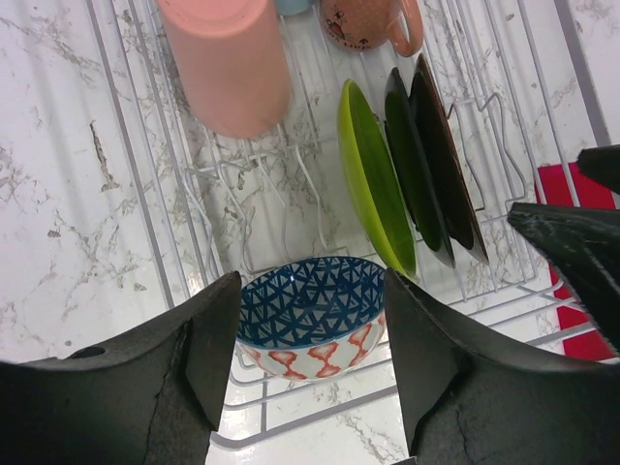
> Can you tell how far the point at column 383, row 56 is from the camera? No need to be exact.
about 36 cm
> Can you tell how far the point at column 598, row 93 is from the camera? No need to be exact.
about 38 cm
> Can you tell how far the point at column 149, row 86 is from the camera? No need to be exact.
about 34 cm
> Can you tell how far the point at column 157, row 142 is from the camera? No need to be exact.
about 33 cm
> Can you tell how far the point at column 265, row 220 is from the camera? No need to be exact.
about 34 cm
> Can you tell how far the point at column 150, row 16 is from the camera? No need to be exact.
about 34 cm
